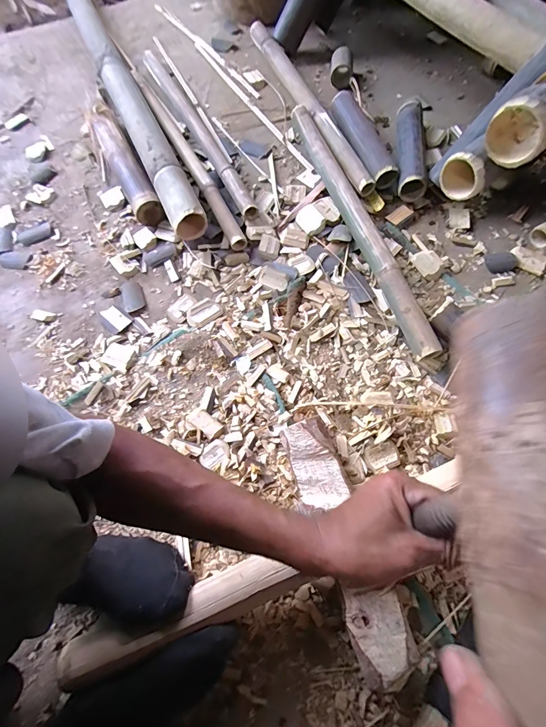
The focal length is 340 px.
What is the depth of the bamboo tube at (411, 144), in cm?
74.7
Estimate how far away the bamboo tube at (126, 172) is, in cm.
75.2
